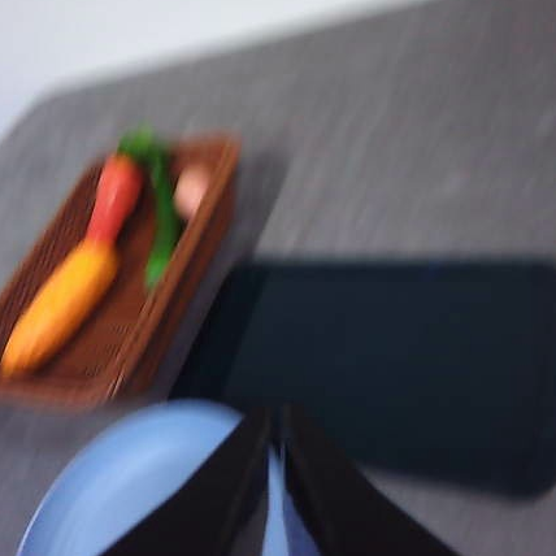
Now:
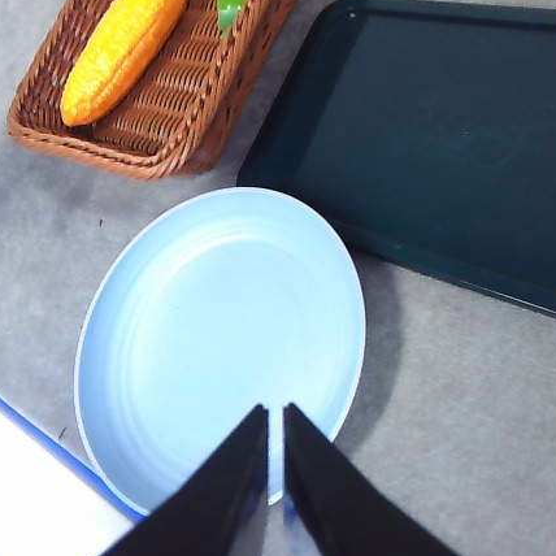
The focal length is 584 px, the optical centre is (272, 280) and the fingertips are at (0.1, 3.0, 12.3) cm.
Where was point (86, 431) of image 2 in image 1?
out of view
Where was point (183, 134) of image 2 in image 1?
[118, 367]
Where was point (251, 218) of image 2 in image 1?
[184, 430]
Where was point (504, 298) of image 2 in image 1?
[406, 476]
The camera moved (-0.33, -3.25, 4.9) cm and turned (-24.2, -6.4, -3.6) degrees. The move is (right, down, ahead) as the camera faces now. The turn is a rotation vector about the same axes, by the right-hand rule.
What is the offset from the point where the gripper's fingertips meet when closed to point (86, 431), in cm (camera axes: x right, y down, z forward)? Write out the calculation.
In image 1: out of view, so can't triangulate
Depth by eye ≈ 35.4 cm
Right of the camera = (x - centre x) * depth / focal length = (86 - 272) * 35.4 / 584 = -11.3 cm
Down from the camera = (y - centre y) * depth / focal length = (431 - 280) * 35.4 / 584 = 9.2 cm
From the fingertips = (right, down, depth) - fingertips = (-11.3, 9.2, 35.4) - (0.1, 3.0, 12.3) = (-11.4, 6.2, 23.1) cm
Between the fingers? no
